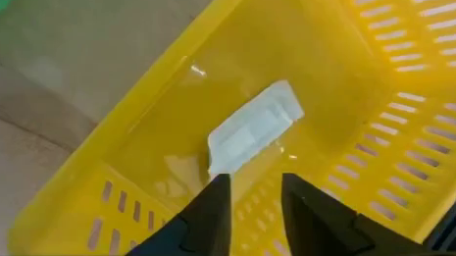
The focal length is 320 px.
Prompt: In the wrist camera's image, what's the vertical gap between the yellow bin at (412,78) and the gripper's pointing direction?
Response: That's 28 mm up, gripper frame.

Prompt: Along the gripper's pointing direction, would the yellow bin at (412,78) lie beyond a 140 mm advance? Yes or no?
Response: No.

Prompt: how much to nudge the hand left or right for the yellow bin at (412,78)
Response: From here, 77 mm right.

